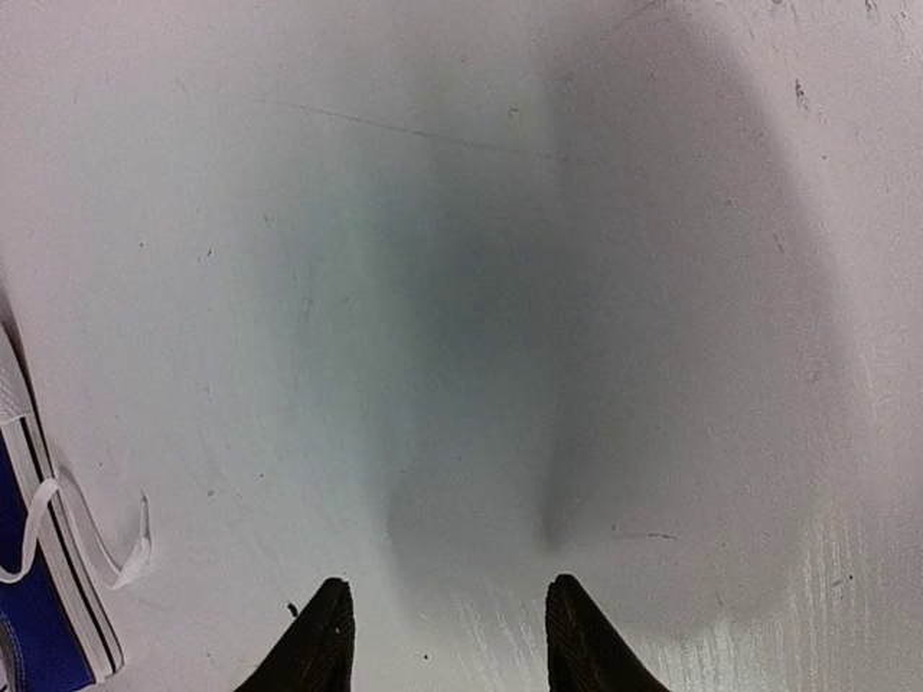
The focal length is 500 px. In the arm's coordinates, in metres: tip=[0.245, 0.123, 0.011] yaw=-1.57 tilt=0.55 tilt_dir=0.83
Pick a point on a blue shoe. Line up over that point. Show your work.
Blue shoe: at (62, 606)
Spot straight below the gripper: (489, 561)
Error right in the image ≈ -0.242 m
Error up in the image ≈ -0.105 m
Image right, in the arm's axes = (cos(yaw), sin(yaw)) = (cos(-1.57), sin(-1.57)) = (0.001, -1.000)
Image up, in the arm's axes = (-sin(yaw), cos(yaw)) = (1.000, 0.001)
Move = error right * image right + error up * image up = -0.242 * (0.001, -1.000) + (-0.105) * (1.000, 0.001) = (-0.105, 0.242) m
Goal = tip + move = (0.245, 0.123) + (-0.105, 0.242) = (0.140, 0.365) m
Length of the move = sqrt((-0.105)^2 + 0.242^2) = 0.264 m
Already lined up (within 0.02 m)? 0.264 >= 0.02, so no
